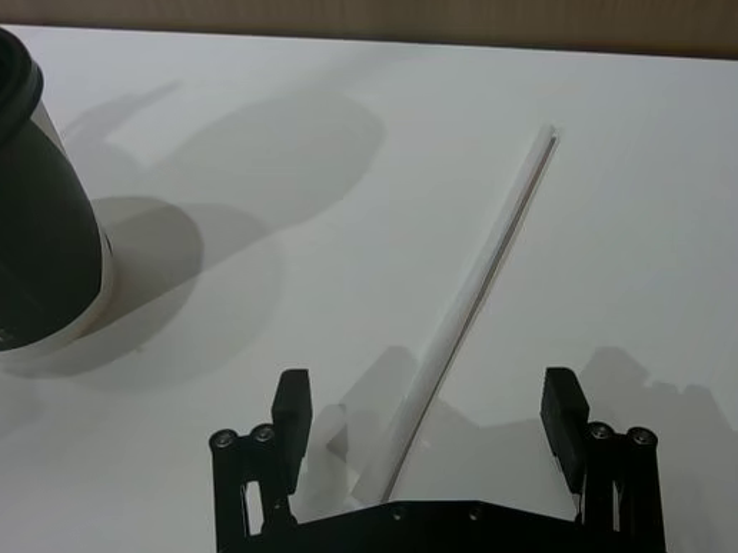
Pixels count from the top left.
Estimate the distance from the camera to the straw near (492,252). Round it. Don't use digits.
Answer:
Twenty-three centimetres.
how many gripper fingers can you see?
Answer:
two
Which of these two is further from the camera: the point at (67,135), the point at (3,240)?
Answer:
The point at (67,135).
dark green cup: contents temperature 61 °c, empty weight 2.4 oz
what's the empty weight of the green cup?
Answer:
2.4 oz
I want to know how far the straw near (492,252) is from the point at (638,162). Round it. Don't use digits.
Answer:
Nine centimetres.
Estimate depth: the point at (239,510). Round it. Don't use digits.
Answer:
Thirteen centimetres.
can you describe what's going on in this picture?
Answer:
a black gripper is reaching in from the bottom over a white surface, with its two fingers spread apart. a long thin white stick-like item, maybe a wrapped straw, lies diagonally in the middle, and a dark green cup is partly visible on the left. soft grey shadows fall across the surface.
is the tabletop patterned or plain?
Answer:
it's plain white with no pattern, just some shadows falling on it.
